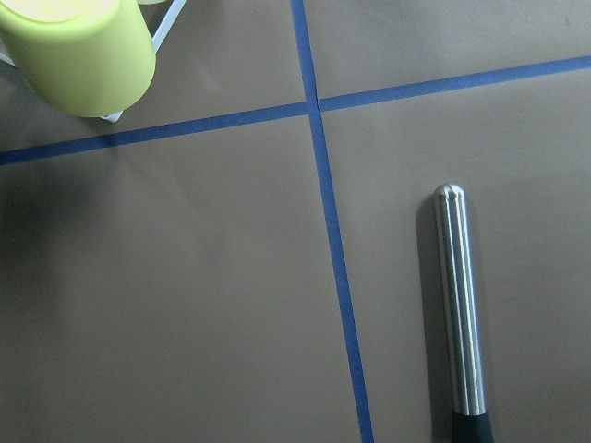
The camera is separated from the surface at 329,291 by 0.340 m.
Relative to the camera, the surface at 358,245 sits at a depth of 0.339 m.
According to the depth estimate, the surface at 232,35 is 0.331 m from the camera.
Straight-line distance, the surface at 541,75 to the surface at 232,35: 0.242 m.
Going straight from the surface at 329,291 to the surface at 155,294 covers 0.137 m.
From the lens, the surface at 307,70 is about 0.333 m away.
